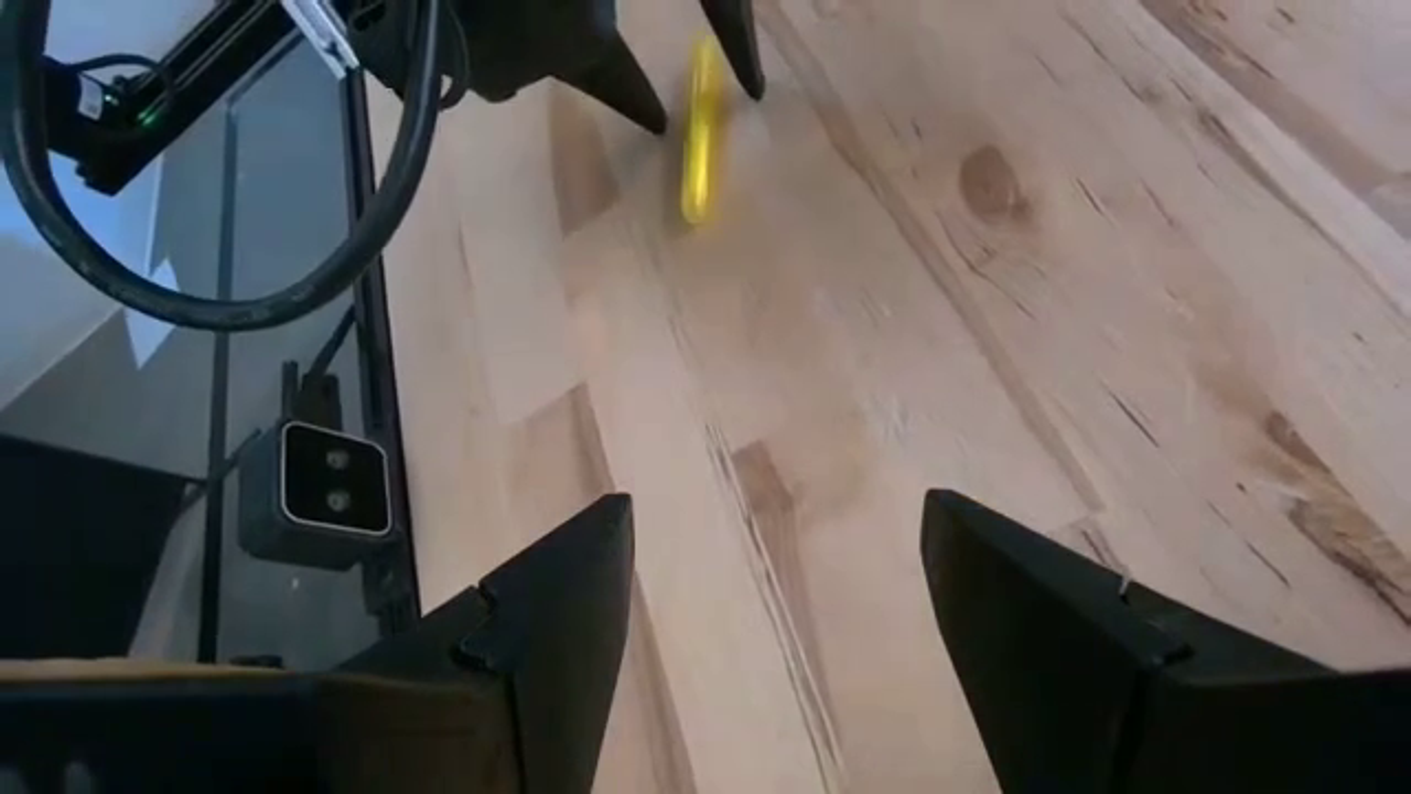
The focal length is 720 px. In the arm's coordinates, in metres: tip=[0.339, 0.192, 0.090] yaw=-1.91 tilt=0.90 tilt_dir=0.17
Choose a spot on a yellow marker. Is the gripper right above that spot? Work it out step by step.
Yellow marker: pixel (708, 69)
Where the gripper would land: (956, 593)
Gap right in the image ≈ -0.069 m
Gap up in the image ≈ 0.208 m
Image right, in the arm's axes = (cos(yaw), sin(yaw)) = (cos(-1.91), sin(-1.91)) = (-0.333, -0.943)
Image up, in the arm's axes = (-sin(yaw), cos(yaw)) = (0.943, -0.333)
Move = gap right * image right + gap up * image up = -0.069 * (-0.333, -0.943) + 0.208 * (0.943, -0.333) = (0.219, -0.004) m
New position = tip + move = (0.339, 0.192) + (0.219, -0.004) = (0.558, 0.188) m
Length of the move = sqrt(0.219^2 + (-0.004)^2) = 0.219 m
Lined up (within 0.02 m)? 0.219 >= 0.02, so no
